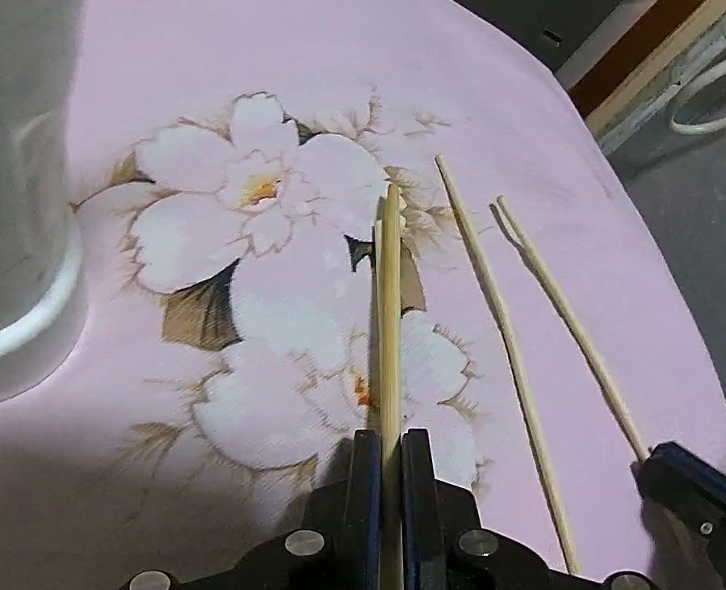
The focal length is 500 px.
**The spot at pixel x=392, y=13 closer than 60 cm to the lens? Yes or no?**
Yes.

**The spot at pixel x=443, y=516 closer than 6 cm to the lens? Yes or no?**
No.

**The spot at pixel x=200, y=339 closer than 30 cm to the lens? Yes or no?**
Yes.

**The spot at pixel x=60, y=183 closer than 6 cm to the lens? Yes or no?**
No.

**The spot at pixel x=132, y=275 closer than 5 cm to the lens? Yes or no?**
No.

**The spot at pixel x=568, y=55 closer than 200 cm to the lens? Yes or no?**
Yes.

